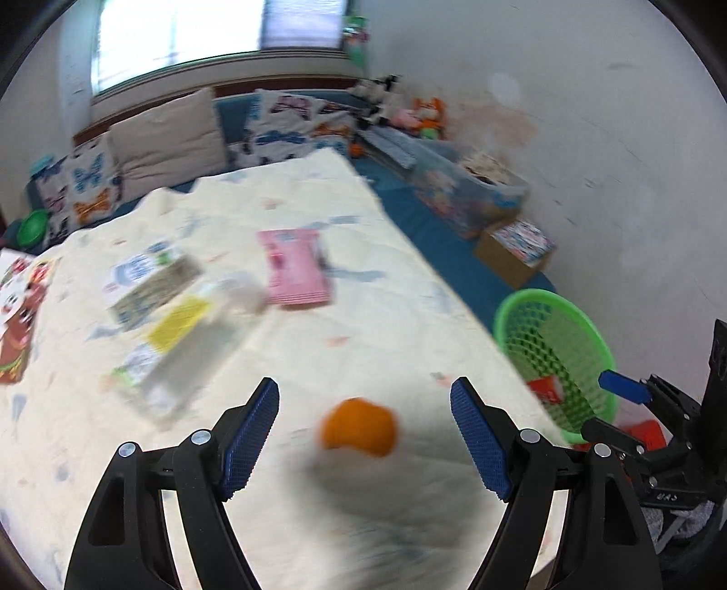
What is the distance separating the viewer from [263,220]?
0.372m

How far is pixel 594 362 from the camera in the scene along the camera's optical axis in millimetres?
368

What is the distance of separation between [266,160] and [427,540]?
1.460m

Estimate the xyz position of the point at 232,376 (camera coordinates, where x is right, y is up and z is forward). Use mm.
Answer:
(-115, -60, 224)

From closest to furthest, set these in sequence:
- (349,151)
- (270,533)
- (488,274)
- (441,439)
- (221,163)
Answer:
(270,533) < (441,439) < (488,274) < (221,163) < (349,151)

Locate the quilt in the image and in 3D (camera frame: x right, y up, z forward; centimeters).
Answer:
(296, 354), at (-6.0, -4.2, 24.8)

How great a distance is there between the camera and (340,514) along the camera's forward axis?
0.541 feet

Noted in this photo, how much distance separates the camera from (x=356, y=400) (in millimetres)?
209

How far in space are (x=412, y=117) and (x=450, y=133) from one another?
0.706 feet

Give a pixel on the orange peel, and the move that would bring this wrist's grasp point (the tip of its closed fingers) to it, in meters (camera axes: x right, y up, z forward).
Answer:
(358, 427), offset (-0.003, -0.050, 0.058)

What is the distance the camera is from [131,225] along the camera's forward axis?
0.339 meters

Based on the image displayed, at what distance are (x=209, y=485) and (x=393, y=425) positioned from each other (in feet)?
0.560

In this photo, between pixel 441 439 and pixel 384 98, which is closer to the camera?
pixel 441 439

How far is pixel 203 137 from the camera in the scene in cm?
100.7

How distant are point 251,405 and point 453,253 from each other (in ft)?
2.910

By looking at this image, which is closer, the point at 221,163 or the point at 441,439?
the point at 441,439

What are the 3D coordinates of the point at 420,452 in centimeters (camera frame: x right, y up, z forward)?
(4.7, -11.7, 20.4)

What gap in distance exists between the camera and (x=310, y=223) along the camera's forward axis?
380 millimetres

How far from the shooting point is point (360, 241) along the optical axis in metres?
0.365

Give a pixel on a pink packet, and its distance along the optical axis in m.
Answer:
[296, 268], 0.271 m
